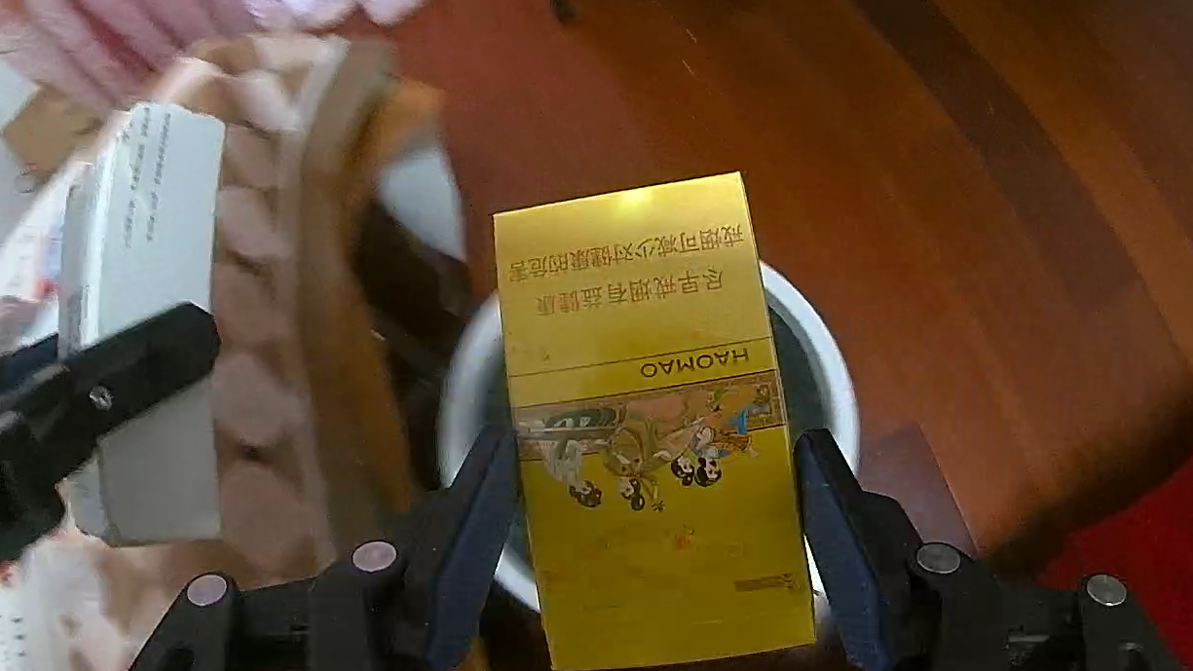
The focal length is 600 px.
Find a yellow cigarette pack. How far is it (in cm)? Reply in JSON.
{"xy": [660, 433], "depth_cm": 11.6}
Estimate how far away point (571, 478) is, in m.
0.115
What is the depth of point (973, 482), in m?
0.528
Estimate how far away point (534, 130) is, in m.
0.778
